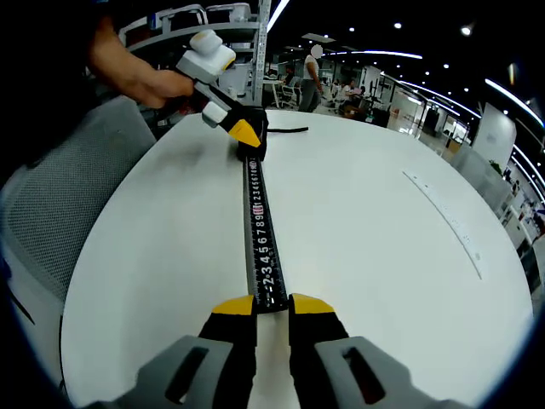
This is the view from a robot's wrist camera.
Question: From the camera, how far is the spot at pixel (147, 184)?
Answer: Approx. 22.6 centimetres.

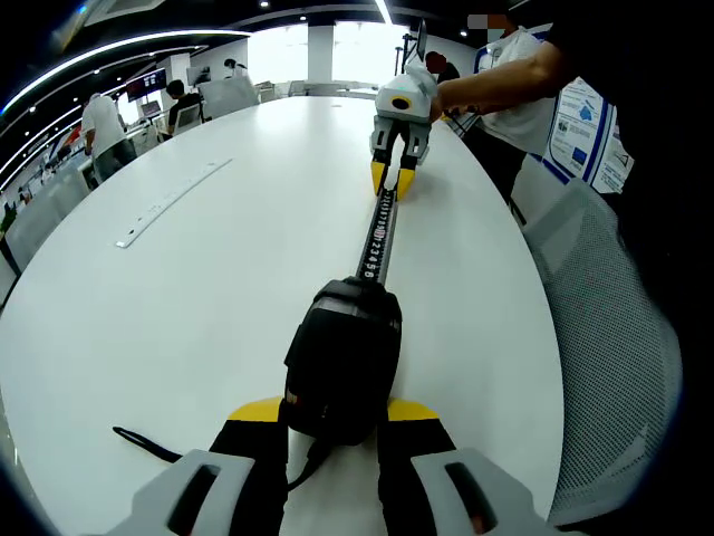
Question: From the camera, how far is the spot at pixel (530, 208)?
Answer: Approx. 169.9 centimetres.

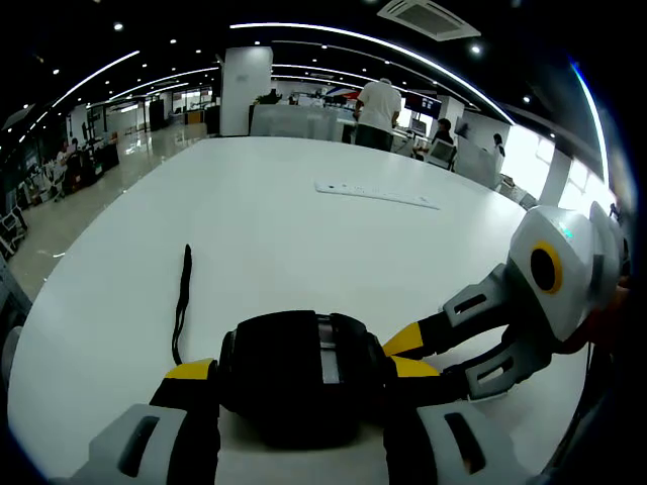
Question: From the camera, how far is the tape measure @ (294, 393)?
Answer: Approx. 6.4 centimetres.

